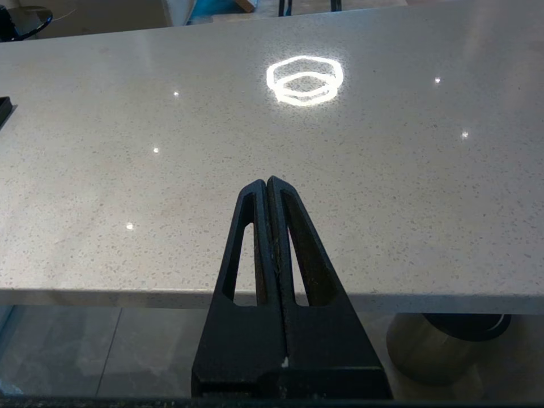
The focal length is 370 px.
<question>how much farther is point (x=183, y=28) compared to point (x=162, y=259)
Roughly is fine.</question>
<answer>Along the viewing axis, point (x=183, y=28) lies beyond point (x=162, y=259) by 14 inches.</answer>
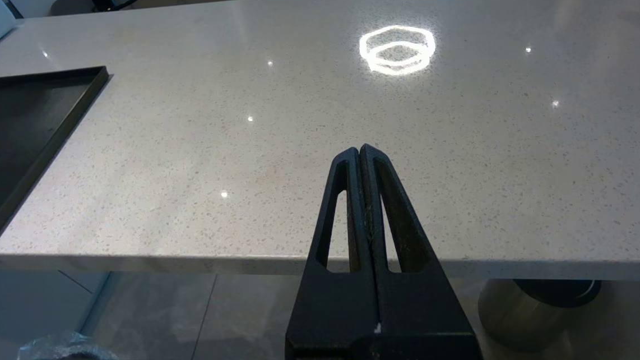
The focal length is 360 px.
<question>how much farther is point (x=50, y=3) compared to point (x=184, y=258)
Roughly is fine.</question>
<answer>Along the viewing axis, point (x=50, y=3) lies beyond point (x=184, y=258) by 48 inches.</answer>
